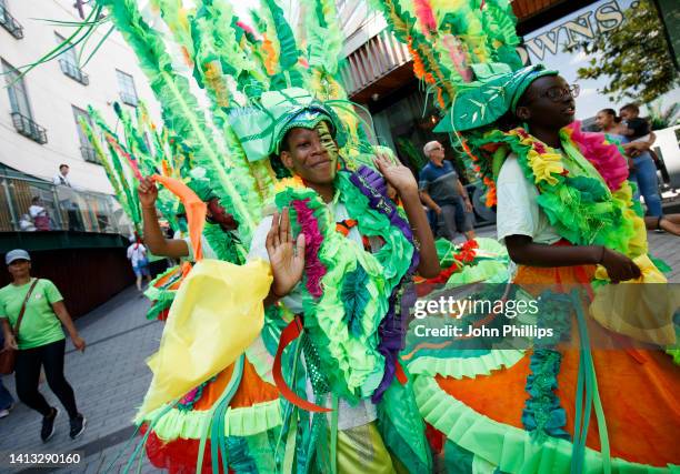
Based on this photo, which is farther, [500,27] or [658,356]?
[500,27]

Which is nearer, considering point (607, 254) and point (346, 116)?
point (607, 254)

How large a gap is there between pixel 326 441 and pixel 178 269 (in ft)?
9.37

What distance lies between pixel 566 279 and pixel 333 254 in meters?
0.89

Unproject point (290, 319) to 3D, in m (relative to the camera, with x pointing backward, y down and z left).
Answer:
(-1.53, 0.28, 0.17)

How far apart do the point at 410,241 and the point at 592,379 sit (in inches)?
28.4

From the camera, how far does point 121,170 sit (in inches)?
148

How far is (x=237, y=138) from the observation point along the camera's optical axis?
68.3 inches

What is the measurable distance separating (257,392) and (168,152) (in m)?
2.64

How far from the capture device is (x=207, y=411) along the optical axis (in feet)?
6.75

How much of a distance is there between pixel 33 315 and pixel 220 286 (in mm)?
3857

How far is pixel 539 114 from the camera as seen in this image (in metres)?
1.76

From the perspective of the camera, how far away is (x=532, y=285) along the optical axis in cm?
170

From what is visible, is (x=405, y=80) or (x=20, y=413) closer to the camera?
(x=20, y=413)

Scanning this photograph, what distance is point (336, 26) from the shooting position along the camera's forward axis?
6.96ft

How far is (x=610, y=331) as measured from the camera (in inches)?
57.1

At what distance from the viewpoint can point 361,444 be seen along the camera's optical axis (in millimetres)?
1481

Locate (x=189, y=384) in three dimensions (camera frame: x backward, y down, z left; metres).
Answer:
(-0.94, 0.31, 0.32)

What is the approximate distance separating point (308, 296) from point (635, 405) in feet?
3.42

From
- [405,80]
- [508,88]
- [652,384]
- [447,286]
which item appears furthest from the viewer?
[405,80]

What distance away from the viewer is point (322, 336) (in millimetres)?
1430

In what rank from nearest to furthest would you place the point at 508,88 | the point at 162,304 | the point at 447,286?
1. the point at 508,88
2. the point at 447,286
3. the point at 162,304

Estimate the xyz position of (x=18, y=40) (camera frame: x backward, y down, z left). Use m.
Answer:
(-13.41, -5.92, 9.68)
